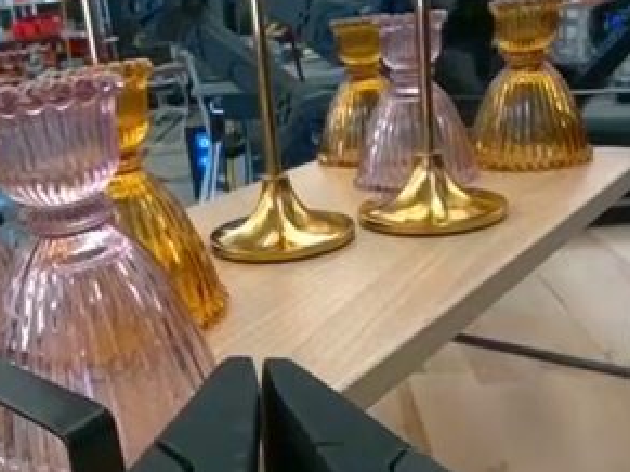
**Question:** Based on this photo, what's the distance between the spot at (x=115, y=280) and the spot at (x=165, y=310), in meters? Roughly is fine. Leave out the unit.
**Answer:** 0.02

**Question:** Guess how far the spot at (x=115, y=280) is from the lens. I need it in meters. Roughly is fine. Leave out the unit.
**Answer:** 0.17

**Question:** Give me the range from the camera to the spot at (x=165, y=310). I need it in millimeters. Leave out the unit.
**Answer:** 185

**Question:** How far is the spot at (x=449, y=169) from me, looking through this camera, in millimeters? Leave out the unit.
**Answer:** 402

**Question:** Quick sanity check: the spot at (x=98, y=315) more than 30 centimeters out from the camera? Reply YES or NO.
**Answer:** NO.

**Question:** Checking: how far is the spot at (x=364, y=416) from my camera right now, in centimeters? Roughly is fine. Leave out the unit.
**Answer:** 8

